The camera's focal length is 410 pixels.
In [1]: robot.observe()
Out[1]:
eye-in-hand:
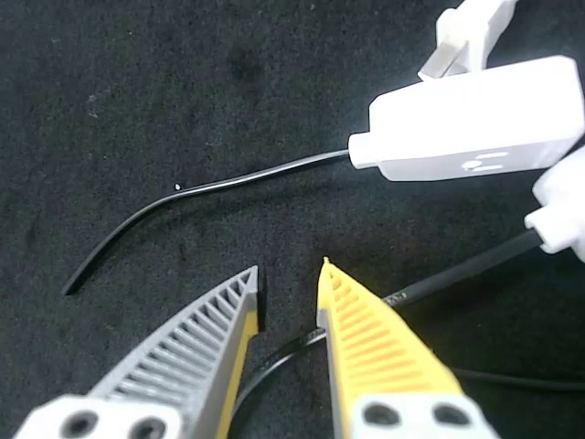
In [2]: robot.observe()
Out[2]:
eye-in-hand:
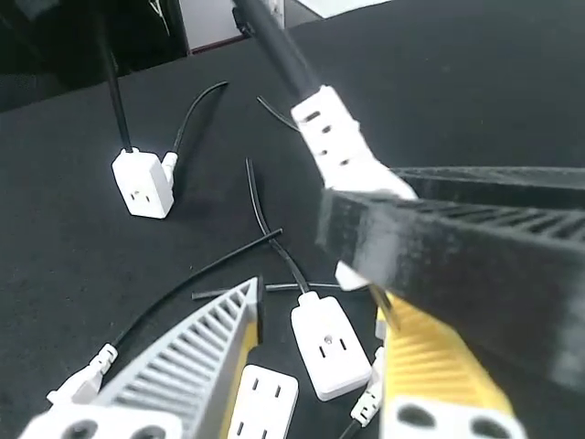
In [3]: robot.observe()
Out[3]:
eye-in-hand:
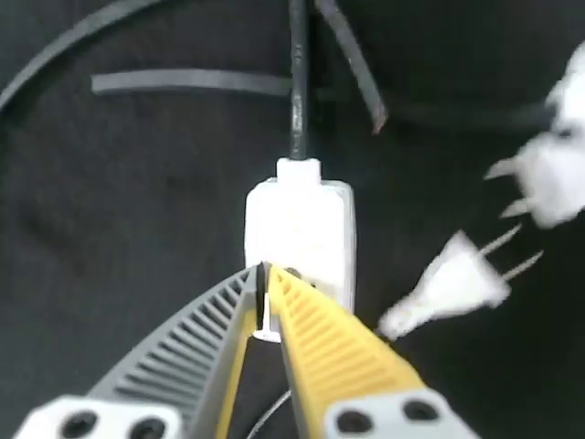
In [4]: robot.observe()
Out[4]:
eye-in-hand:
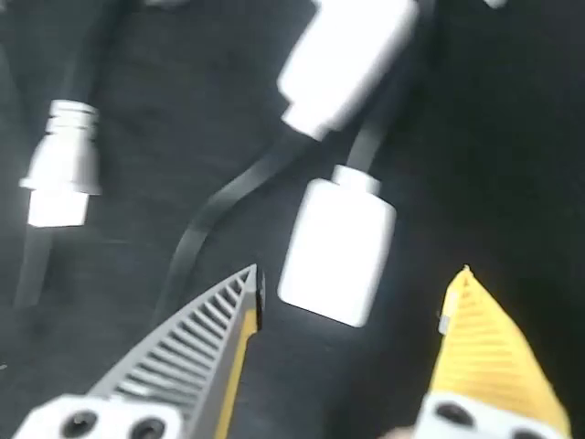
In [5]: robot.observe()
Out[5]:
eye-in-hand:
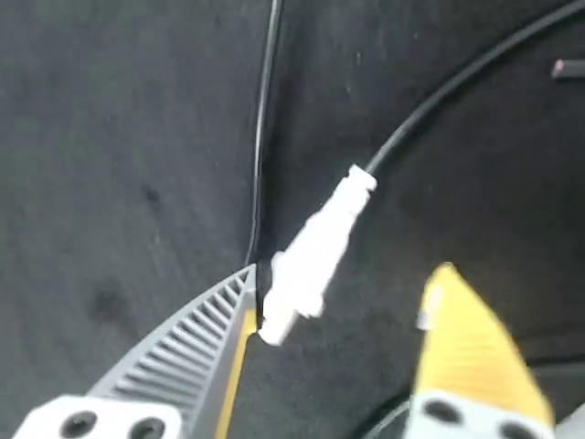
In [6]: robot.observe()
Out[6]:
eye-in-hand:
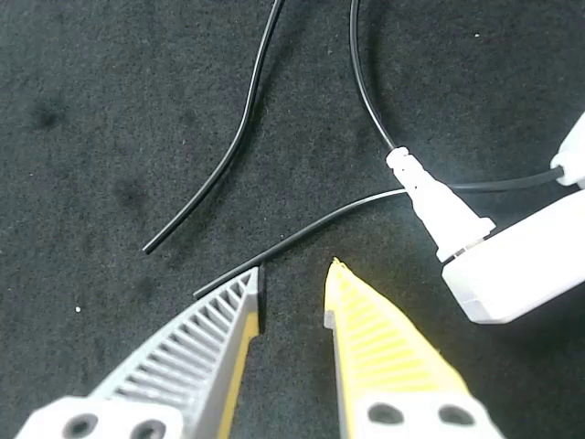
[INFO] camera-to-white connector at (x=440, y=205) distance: 0.130 m
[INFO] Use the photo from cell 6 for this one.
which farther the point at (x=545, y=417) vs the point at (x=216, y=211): the point at (x=216, y=211)
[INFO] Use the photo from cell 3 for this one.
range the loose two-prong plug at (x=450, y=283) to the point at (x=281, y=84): 0.087 m
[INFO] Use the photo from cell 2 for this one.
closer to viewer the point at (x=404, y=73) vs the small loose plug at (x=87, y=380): the small loose plug at (x=87, y=380)
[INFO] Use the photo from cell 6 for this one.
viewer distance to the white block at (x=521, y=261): 0.115 m
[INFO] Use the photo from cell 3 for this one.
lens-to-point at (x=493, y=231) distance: 0.137 m
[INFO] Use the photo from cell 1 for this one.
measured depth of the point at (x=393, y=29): 0.140 m
